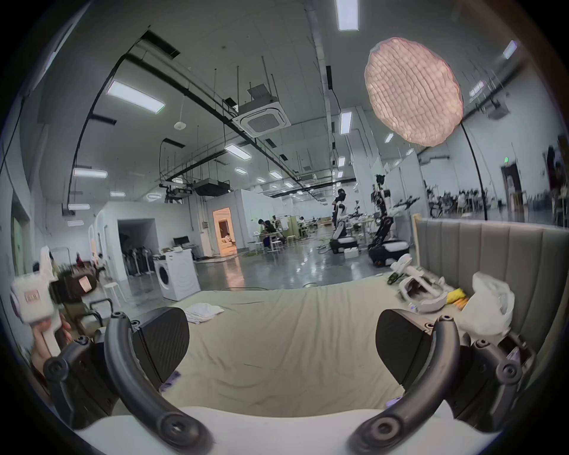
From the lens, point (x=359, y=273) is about 2.4 metres away.
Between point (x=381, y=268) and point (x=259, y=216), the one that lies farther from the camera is point (x=259, y=216).
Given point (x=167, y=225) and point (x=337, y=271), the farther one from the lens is point (x=167, y=225).
